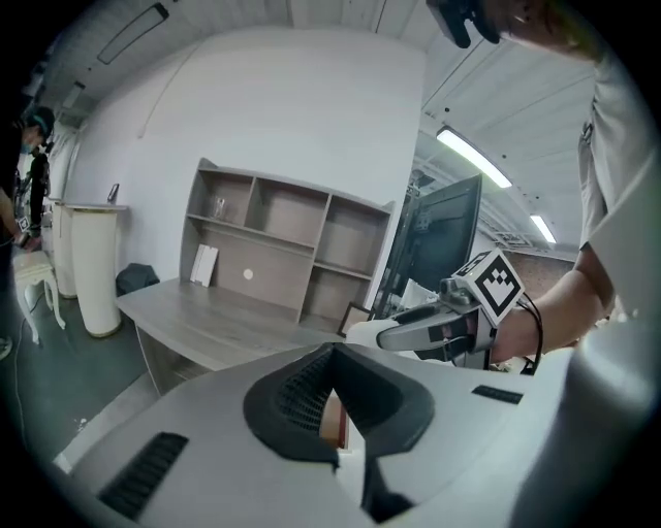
Operator: How much larger is the depth of the spot at pixel [194, 239] than that of the desk near [208, 325]?
a: 7 cm
b: 12 cm
c: 20 cm
d: 35 cm
Robot: c
Operator: Between the desk near [208, 325] and the dark monitor near [444, 242], what's the distance?
a: 59 cm
b: 123 cm
Robot: b
Operator: How far away does the dark monitor near [444, 242] sit from the point where this was shot?
a: 45 cm
b: 82 cm
Robot: b
Operator: Camera distance of the spot at pixel [356, 243]?
a: 74 cm
b: 110 cm
Robot: a
Operator: Quick one: depth of the spot at pixel [329, 271]?
a: 316 cm
b: 647 cm
c: 154 cm
d: 75 cm
Robot: d
